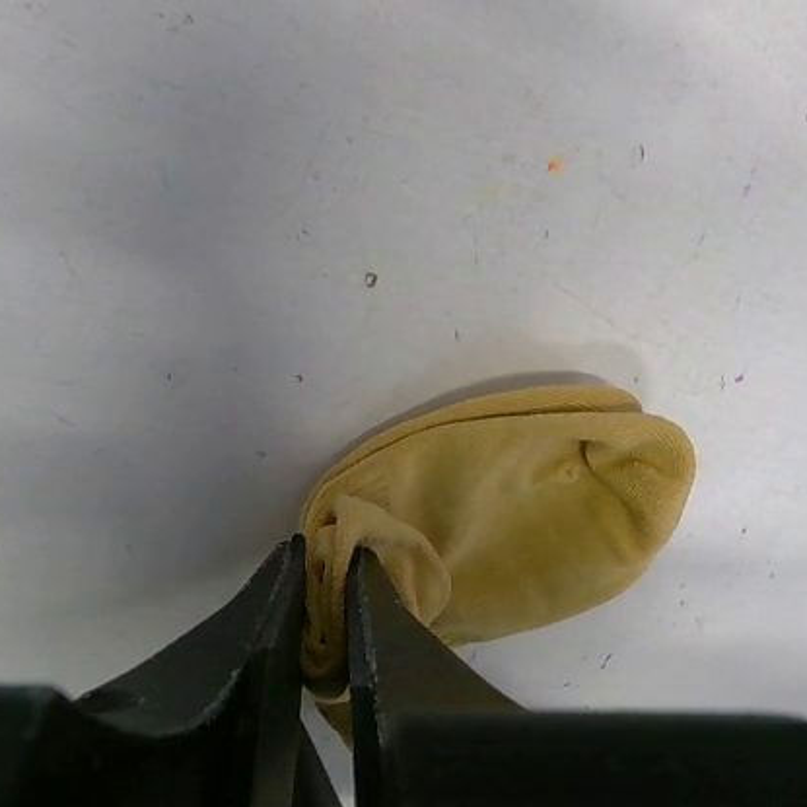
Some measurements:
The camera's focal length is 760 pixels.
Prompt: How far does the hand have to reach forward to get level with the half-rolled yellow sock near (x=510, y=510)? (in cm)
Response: 2.2 cm from the fingertips.

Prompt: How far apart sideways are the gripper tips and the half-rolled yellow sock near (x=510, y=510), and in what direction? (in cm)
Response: Roughly 4.0 cm right for the half-rolled yellow sock near (x=510, y=510).

